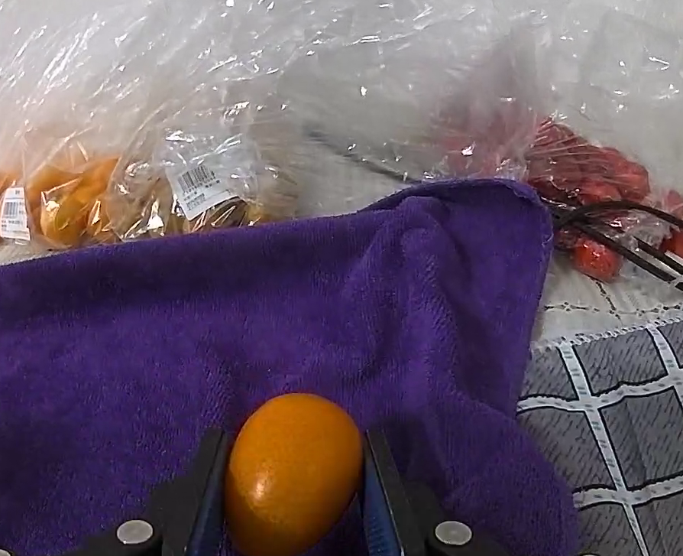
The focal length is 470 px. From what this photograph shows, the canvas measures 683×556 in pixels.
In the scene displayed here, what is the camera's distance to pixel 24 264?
0.645ft

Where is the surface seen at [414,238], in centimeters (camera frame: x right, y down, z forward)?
(2.7, -1.5, 17.3)

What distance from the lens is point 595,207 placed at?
20.3 centimetres

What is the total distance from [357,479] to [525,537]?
4.2 cm

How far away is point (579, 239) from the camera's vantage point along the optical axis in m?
0.20

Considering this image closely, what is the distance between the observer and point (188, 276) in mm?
194

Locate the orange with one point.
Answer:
(293, 478)

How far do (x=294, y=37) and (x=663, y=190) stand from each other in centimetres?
20.7

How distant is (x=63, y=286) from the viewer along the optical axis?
0.20 metres

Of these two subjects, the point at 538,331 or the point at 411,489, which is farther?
the point at 538,331

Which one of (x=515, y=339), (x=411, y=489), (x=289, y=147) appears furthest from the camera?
(x=289, y=147)

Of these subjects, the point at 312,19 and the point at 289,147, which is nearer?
the point at 312,19

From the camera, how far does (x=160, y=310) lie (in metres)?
0.20

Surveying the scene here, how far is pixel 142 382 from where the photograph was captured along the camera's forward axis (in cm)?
17.1

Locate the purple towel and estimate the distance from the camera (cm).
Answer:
[133, 340], 18.9 cm

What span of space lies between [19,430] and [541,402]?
205 millimetres

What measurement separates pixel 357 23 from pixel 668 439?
196mm

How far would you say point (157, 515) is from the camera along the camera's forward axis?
0.07 m

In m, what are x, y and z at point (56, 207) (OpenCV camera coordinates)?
(-0.176, -0.048, 0.255)
